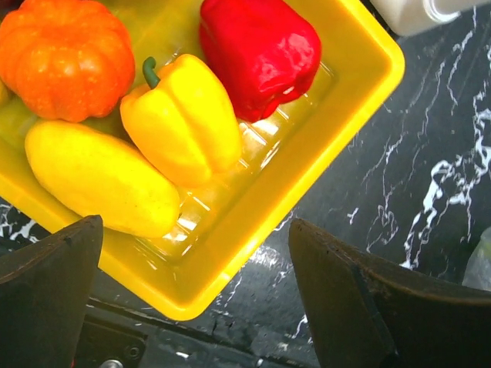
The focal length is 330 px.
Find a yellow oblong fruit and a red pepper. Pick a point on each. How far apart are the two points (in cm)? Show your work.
Yellow oblong fruit: at (98, 175), depth: about 21.2 cm
Red pepper: at (260, 45), depth: about 20.7 cm
Offset in the image plane: about 13.1 cm
Depth offset = 21.2 - 20.7 = 0.5 cm
Distance = sqrt(offset in the image plane^2 + depth offset^2) = sqrt(13.1^2 + 0.5^2) = 13.1 cm
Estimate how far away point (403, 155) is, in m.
0.31
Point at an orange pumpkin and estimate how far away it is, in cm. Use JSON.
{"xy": [67, 56], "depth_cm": 18.9}
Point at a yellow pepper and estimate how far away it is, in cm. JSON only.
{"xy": [183, 122], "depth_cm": 20.5}
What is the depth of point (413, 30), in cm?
26.4
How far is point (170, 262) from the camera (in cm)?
28.6
